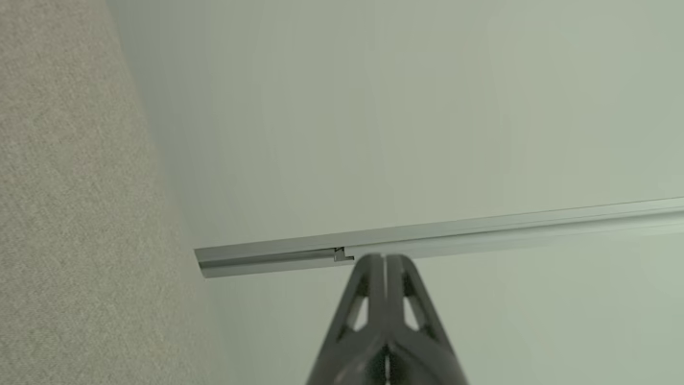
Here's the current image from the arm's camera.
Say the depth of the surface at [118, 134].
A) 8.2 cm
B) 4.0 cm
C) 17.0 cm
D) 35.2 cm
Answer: D) 35.2 cm
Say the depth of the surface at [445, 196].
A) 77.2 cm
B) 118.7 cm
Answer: A) 77.2 cm
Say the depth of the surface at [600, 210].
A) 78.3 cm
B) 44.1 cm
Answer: A) 78.3 cm
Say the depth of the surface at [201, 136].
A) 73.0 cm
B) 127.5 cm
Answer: A) 73.0 cm
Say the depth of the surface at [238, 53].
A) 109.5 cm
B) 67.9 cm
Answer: B) 67.9 cm
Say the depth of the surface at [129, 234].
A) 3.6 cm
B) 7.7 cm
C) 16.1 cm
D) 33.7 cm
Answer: D) 33.7 cm
